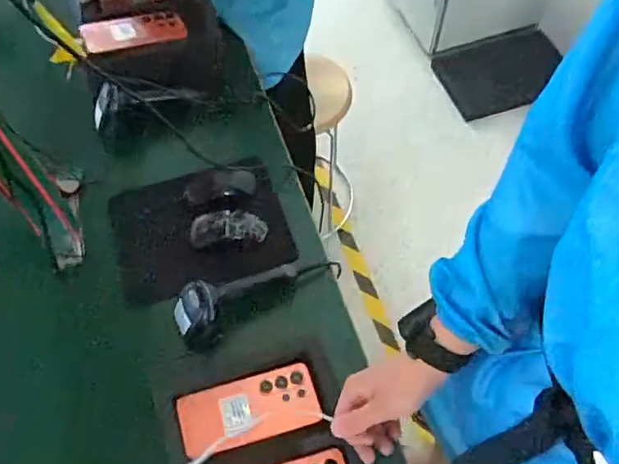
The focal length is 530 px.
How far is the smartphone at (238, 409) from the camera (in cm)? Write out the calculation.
Opposite edges: (179, 432), (316, 391)
Actual span across the view ≈ 17.8 cm
Apparent span = √((316 − 179)² + (432 − 391)²) = 143 px
Depth = focal length × actual span / apparent span = 530 × 17.8 / 143 = 66.0 cm
